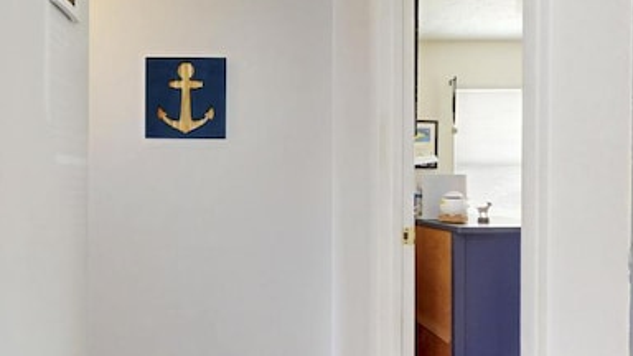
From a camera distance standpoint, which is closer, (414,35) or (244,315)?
(414,35)

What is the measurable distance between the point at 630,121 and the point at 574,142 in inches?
4.6

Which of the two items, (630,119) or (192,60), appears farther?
(192,60)

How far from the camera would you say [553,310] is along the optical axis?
1.04 metres

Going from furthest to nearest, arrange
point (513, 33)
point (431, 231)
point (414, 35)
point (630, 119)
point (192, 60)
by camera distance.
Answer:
point (513, 33)
point (192, 60)
point (431, 231)
point (414, 35)
point (630, 119)

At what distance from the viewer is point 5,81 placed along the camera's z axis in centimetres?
105

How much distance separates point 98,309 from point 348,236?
1.32m

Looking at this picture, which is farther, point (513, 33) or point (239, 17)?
point (513, 33)

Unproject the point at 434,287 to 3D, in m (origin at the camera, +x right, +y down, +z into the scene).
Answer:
(0.45, 0.42, 2.58)

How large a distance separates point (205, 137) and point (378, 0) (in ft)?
4.24

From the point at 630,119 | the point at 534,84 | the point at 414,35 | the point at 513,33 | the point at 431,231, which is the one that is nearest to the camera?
the point at 630,119

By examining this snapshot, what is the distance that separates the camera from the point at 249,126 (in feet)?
10.6

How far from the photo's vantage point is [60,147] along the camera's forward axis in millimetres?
1351

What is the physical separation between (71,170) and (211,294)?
185 centimetres

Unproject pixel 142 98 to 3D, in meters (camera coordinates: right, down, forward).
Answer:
(-0.86, -0.39, 3.15)

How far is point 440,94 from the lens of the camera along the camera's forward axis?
5967 millimetres

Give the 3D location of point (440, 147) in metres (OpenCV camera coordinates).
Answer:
(1.09, -0.27, 5.95)

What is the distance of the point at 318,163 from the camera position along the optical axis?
10.7ft

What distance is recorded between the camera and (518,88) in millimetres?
5988

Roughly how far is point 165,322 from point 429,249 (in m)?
1.37

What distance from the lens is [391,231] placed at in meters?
2.14

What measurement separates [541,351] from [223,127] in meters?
2.34

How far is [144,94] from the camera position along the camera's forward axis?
315 centimetres
